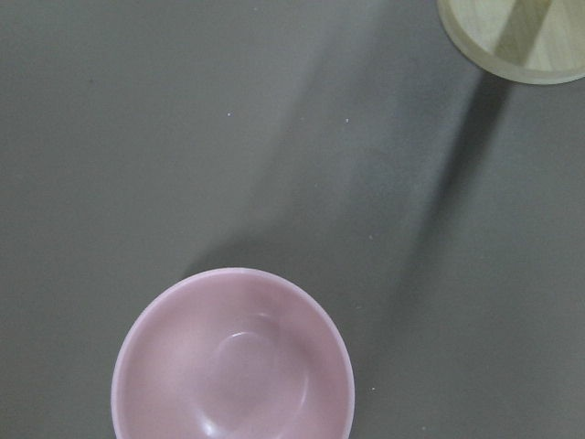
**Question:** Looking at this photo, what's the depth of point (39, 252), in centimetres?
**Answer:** 31.2 cm

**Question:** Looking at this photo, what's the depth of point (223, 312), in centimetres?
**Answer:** 28.0 cm

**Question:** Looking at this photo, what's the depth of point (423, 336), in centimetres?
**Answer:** 28.6 cm

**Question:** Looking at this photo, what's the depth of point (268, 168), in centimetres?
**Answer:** 31.6 cm

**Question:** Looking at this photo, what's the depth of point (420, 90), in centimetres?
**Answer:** 32.3 cm

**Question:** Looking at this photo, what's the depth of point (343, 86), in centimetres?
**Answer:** 32.7 cm

